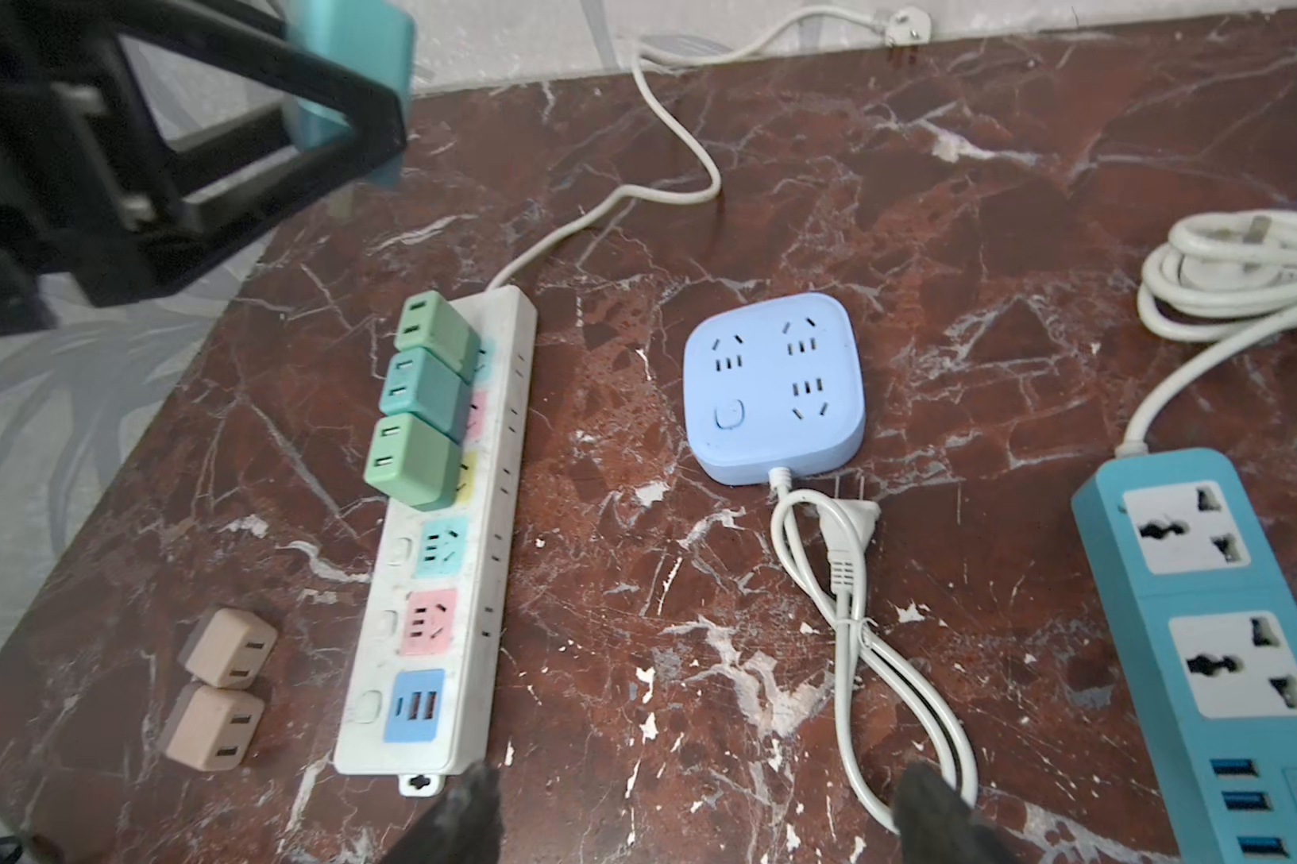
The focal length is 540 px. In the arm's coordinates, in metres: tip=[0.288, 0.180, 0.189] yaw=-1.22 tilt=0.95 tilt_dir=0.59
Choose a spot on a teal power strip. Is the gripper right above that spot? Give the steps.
Teal power strip: pixel (1295, 858)
Where the gripper would land: (806, 763)
Offset right in the picture ~ 0.159 m
Offset up in the picture ~ -0.025 m
Picture right, in the arm's axes = (cos(yaw), sin(yaw)) = (cos(-1.22), sin(-1.22)) = (0.344, -0.939)
Picture up, in the arm's axes = (-sin(yaw), cos(yaw)) = (0.939, 0.344)
Move = offset right * picture right + offset up * picture up = 0.159 * (0.344, -0.939) + (-0.025) * (0.939, 0.344) = (0.031, -0.158) m
Goal = tip + move = (0.288, 0.180) + (0.031, -0.158) = (0.319, 0.022) m
Distance to move = sqrt(0.031**2 + (-0.158)**2) = 0.161 m
Lined up (within 0.02 m)? 0.161 >= 0.02, so no
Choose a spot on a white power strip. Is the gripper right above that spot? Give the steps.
White power strip: pixel (427, 646)
Where the gripper would land: (806, 763)
Offset right in the picture ~ -0.201 m
Offset up in the picture ~ 0.056 m
Picture right, in the arm's axes = (cos(yaw), sin(yaw)) = (cos(-1.22), sin(-1.22)) = (0.344, -0.939)
Picture up, in the arm's axes = (-sin(yaw), cos(yaw)) = (0.939, 0.344)
Move = offset right * picture right + offset up * picture up = -0.201 * (0.344, -0.939) + 0.056 * (0.939, 0.344) = (-0.017, 0.208) m
Goal = tip + move = (0.288, 0.180) + (-0.017, 0.208) = (0.271, 0.388) m
Distance to move = sqrt((-0.017)**2 + 0.208**2) = 0.209 m
Lined up (within 0.02 m)? 0.209 >= 0.02, so no
